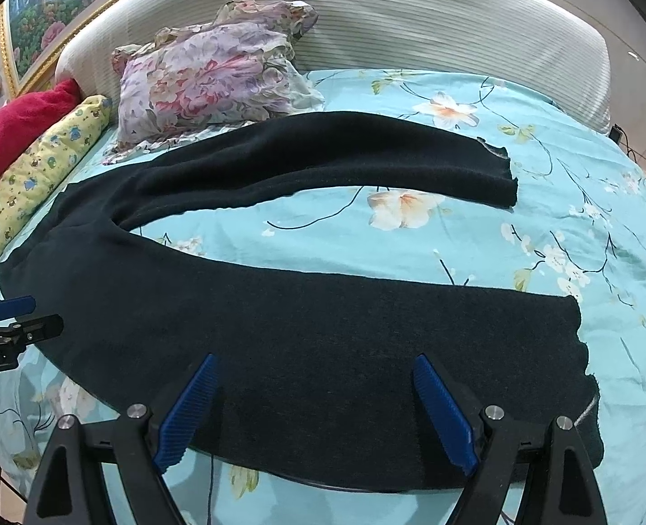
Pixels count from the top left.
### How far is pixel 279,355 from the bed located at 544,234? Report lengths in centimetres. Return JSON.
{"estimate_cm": 23.1}

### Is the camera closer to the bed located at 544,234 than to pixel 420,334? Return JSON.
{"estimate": false}

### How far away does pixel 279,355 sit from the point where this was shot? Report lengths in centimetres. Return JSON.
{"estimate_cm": 14.3}

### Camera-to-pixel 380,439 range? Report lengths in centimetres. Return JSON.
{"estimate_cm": 10.6}

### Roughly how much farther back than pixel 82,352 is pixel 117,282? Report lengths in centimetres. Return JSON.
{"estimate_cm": 4.2}

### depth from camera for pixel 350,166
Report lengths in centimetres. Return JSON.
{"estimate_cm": 25.6}

